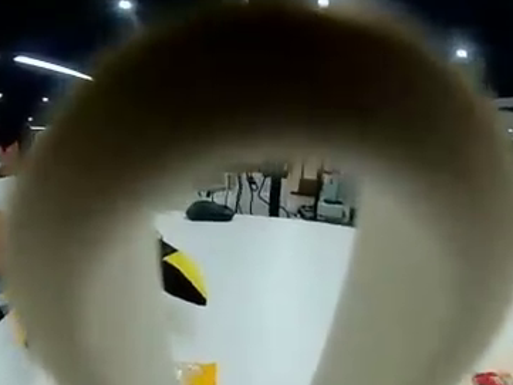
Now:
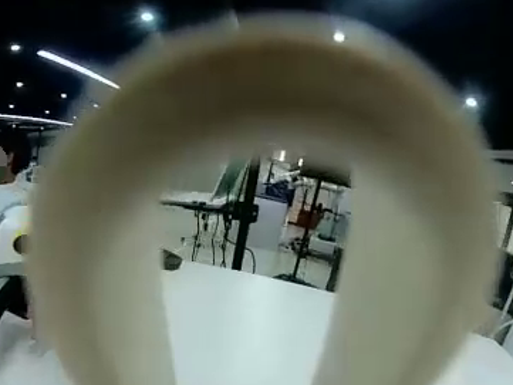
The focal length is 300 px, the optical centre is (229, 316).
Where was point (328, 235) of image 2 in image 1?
[334, 198]
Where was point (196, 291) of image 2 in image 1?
[264, 236]
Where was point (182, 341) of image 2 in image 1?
[281, 275]
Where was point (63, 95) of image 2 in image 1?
[44, 99]
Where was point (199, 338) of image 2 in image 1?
[296, 272]
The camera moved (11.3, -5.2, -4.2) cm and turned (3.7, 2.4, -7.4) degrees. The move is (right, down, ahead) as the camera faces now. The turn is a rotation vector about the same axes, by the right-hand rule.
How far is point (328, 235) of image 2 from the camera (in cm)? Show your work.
Same point in image 1: (334, 198)
Lens distortion: too large to triangulate
Depth ≈ 388.6 cm
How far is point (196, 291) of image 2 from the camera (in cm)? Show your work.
Same point in image 1: (264, 236)
Lens distortion: small
With the camera's turn undone = (264, 236) rotated by (-3.7, -2.4, 7.4) degrees = (260, 261)
Disparity in x = 260 - 196 = 64 px
Pixels from centre = 260 - 229 = 31 px
Depth = (focal length · move right - pixels from centre · move ahead) / disparity = (300 · 11.3 - 31 · (-4.2)) / 64 = (3390 - (-130.2)) / 64 = 3520.2 / 64 = 55.0 cm
